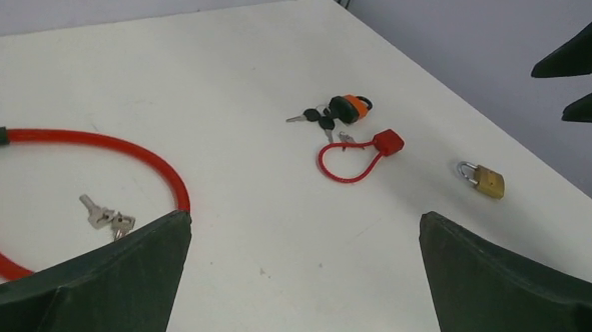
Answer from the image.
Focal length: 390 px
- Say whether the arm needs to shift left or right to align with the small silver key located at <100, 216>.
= left
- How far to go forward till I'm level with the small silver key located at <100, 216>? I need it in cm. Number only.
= 11.6
